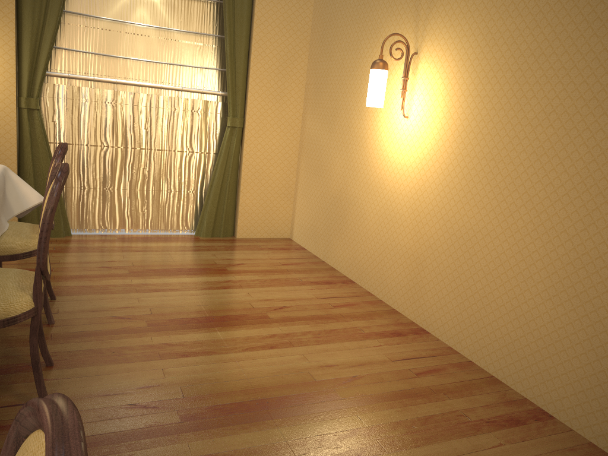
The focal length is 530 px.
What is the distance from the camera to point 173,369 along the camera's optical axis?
2489 mm

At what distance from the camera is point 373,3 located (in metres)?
3.88

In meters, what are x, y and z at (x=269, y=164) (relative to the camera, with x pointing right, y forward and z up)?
(-0.33, 5.01, 0.61)

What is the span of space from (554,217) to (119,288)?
2605 millimetres

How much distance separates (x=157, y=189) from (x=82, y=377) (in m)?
2.71

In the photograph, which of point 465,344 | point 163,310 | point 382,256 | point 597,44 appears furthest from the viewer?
point 382,256

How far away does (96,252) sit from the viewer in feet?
13.6

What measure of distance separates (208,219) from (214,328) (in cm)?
207

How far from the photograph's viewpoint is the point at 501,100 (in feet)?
8.99

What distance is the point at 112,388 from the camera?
228cm

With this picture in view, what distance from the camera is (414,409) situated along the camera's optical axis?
2.37 metres

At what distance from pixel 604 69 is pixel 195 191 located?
3.59 m

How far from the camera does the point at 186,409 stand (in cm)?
218

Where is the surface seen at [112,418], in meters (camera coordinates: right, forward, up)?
(-0.75, 2.06, -0.75)

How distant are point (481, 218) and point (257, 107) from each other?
263 cm

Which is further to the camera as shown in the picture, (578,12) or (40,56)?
(40,56)

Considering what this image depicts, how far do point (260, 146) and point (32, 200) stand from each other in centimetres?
226

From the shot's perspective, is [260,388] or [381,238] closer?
[260,388]

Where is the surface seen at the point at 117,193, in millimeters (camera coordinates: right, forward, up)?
(-1663, 4689, 304)

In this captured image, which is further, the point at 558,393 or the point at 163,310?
the point at 163,310

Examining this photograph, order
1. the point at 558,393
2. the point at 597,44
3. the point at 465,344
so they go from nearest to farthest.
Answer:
the point at 597,44 < the point at 558,393 < the point at 465,344

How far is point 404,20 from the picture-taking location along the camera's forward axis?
11.6 ft

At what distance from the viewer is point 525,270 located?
2590 mm
